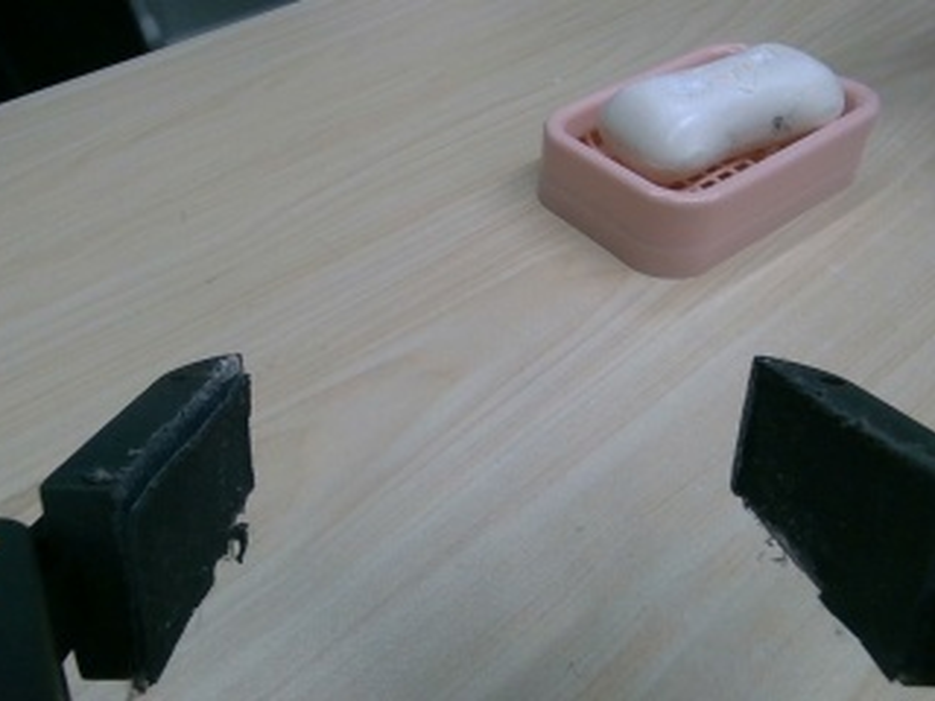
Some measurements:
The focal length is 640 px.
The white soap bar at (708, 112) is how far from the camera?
About 23.0 centimetres
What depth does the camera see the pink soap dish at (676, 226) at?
About 23.1 centimetres
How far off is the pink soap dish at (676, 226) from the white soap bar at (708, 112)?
About 4.3 centimetres
